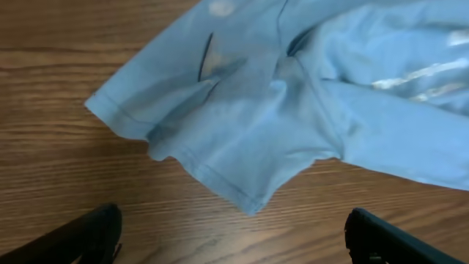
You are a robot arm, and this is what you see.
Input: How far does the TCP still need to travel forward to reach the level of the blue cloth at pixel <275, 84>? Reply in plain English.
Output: 4.4 inches in the pointing direction.
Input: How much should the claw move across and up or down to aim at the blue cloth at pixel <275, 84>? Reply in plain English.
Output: Just 1.3 inches to the right and 1.0 inches up.
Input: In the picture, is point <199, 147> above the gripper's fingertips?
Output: Yes.
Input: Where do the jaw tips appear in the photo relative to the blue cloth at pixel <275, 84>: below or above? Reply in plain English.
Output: The jaw tips appear below the blue cloth at pixel <275, 84> in the photo.
